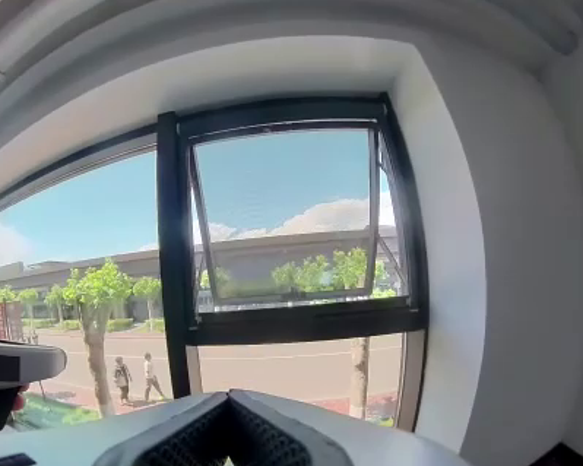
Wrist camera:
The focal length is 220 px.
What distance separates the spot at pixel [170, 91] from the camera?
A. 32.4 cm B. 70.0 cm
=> B
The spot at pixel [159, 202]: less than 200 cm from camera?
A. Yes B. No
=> A
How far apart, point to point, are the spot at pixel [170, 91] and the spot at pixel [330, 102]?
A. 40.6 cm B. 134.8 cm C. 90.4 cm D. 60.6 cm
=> D
